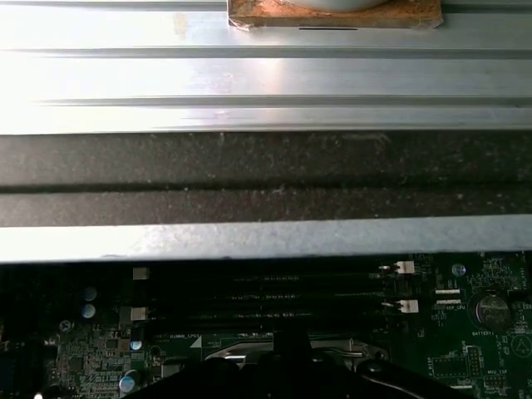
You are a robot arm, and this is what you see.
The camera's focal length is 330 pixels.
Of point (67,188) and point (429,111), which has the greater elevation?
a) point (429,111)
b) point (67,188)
b)
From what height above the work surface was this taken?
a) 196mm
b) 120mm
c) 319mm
a)
